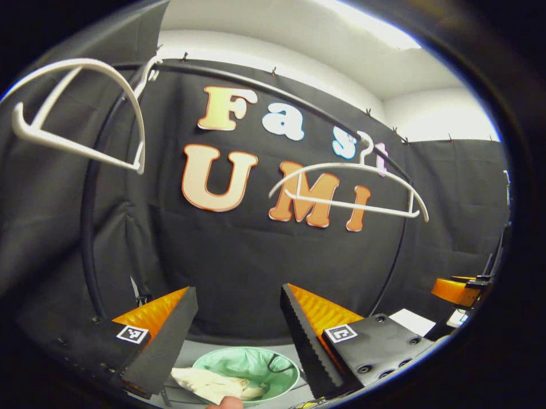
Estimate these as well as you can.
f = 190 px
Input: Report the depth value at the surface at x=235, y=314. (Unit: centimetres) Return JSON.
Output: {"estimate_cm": 85.4}
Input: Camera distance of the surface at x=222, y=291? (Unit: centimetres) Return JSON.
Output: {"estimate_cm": 82.6}
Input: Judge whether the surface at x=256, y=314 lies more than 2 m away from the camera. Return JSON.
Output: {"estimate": false}
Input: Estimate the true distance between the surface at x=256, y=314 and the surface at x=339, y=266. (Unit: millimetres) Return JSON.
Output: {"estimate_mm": 578}
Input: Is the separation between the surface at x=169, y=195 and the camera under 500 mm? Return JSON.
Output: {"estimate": false}
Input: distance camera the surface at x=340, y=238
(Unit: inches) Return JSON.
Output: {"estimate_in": 37.7}
